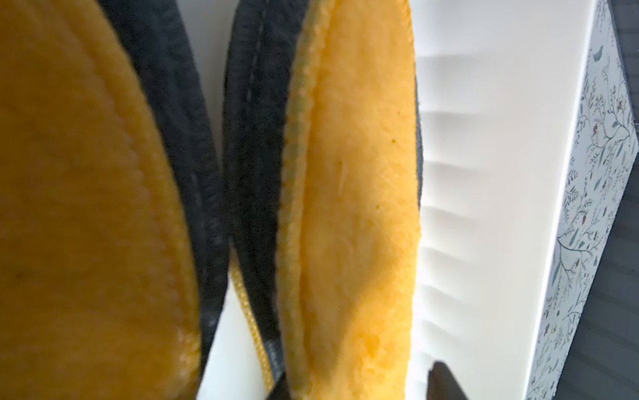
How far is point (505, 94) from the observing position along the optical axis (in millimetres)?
123

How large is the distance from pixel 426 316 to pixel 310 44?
16.1 centimetres

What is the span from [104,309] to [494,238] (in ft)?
0.454

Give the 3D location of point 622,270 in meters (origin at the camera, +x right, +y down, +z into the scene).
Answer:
(0.547, 0.119, 0.572)

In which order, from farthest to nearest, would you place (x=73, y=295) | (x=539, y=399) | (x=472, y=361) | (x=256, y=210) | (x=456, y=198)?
1. (x=539, y=399)
2. (x=472, y=361)
3. (x=456, y=198)
4. (x=256, y=210)
5. (x=73, y=295)

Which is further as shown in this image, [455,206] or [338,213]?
[455,206]

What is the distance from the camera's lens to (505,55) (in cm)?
11.9

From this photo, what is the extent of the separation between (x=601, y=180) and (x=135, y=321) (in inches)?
22.07

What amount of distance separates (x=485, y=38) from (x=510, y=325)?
0.386 ft

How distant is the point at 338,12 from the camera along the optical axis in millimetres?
79

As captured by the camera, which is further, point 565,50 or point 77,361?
point 565,50

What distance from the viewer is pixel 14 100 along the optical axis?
0.194ft

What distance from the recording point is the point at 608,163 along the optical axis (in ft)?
1.444

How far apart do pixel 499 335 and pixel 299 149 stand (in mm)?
142

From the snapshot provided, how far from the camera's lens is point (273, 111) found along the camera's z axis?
0.092 m

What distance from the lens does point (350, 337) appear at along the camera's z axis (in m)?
0.094

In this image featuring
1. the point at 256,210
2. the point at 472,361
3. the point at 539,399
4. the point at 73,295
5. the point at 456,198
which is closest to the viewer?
the point at 73,295

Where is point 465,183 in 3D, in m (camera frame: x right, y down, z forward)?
(0.065, -0.007, 0.148)

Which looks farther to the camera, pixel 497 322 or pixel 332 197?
pixel 497 322

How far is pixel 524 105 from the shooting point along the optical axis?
11.9 cm

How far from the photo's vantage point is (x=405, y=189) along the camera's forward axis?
0.367ft

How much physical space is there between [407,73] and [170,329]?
0.090 meters

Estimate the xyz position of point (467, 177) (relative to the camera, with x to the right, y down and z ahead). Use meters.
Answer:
(0.065, -0.009, 0.146)
